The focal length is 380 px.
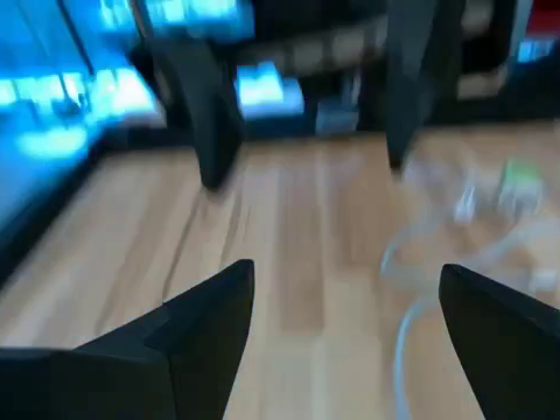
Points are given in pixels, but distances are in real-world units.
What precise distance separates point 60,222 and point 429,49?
1.430ft

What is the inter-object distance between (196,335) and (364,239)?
30.0 cm

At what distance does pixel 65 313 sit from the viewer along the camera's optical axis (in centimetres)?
33.1

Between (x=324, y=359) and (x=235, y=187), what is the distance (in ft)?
0.844

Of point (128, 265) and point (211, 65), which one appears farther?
point (128, 265)

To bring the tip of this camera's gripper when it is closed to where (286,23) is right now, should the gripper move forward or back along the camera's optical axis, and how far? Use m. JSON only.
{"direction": "forward", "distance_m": 0.081}

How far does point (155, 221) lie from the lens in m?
0.427

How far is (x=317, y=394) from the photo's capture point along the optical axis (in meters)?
0.239

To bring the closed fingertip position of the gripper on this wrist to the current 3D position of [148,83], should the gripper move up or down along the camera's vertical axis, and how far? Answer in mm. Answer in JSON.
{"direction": "up", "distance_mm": 85}

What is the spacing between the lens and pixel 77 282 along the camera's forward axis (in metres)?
0.361

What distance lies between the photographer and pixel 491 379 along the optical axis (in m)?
0.076

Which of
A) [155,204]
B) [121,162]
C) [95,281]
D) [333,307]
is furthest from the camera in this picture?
[121,162]

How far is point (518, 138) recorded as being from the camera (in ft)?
1.519

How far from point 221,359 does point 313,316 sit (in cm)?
21.9

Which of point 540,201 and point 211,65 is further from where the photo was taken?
point 540,201

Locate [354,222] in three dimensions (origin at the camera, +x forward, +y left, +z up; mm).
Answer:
(376, -75, -12)

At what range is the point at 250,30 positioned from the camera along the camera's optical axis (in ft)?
0.636

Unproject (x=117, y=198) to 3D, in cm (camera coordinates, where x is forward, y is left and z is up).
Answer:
(47.6, 19.6, 1.3)

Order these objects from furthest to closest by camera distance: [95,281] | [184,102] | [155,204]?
[155,204] → [95,281] → [184,102]

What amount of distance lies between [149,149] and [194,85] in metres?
0.431

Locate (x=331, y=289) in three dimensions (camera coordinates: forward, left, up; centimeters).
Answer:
(30.7, -4.3, -6.6)

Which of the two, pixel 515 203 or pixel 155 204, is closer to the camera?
pixel 515 203

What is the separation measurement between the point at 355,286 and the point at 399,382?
0.087 metres

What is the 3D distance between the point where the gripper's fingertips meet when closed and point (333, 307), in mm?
194

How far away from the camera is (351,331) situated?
27.1 centimetres

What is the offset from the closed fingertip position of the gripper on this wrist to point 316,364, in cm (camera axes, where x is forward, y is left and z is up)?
(14.8, -0.5, -8.6)

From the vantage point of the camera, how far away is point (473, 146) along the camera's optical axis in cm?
46.4
